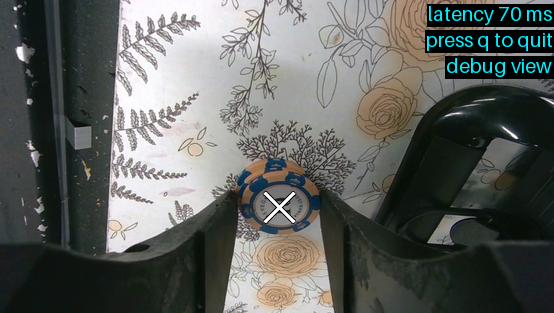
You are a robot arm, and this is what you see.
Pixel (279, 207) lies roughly 11 mm from the fingertips.
